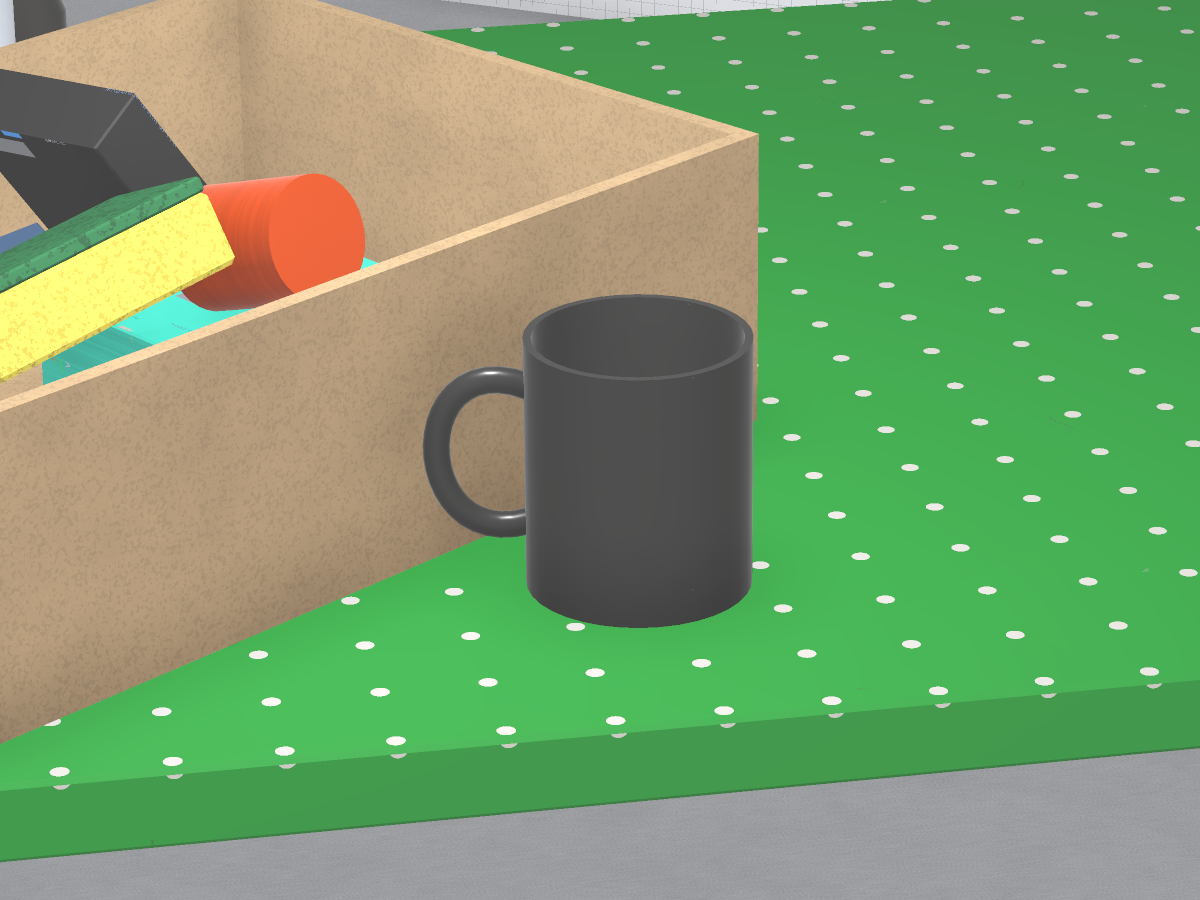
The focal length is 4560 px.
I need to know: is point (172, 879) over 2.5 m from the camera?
Yep
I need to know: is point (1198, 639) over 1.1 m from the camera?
Yep
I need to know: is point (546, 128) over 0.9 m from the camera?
Yep
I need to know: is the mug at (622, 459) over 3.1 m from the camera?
Nope
